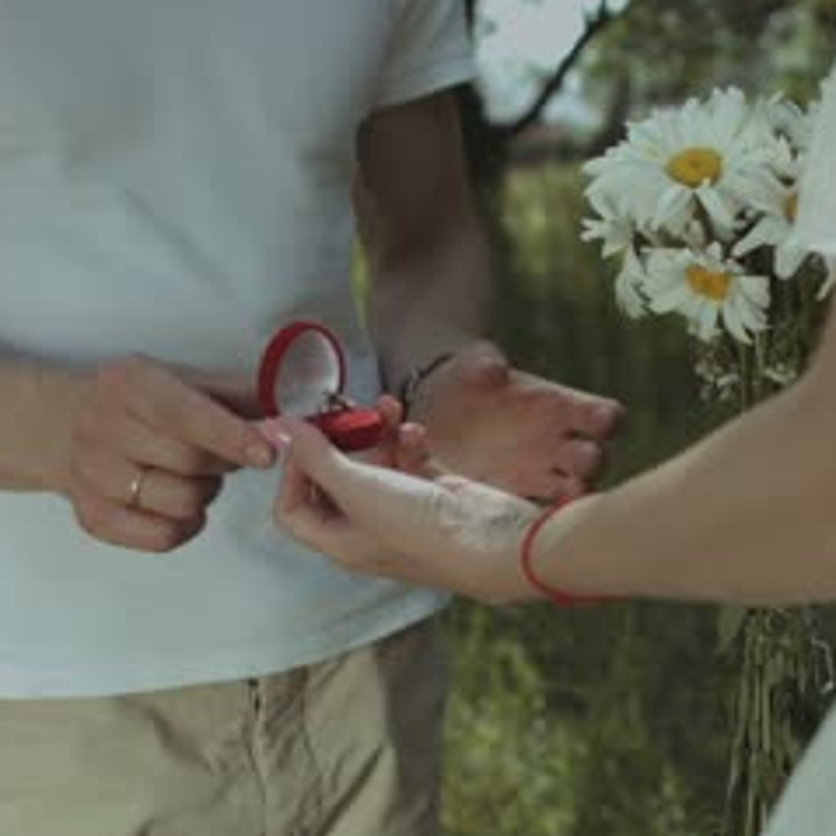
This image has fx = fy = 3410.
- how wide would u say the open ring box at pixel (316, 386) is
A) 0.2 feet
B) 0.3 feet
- A
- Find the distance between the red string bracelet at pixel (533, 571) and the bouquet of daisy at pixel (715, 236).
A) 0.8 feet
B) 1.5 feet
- B
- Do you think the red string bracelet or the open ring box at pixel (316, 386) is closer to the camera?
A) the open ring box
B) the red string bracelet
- B
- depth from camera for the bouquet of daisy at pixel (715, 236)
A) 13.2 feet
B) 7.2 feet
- B
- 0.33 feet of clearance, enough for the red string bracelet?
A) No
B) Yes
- B
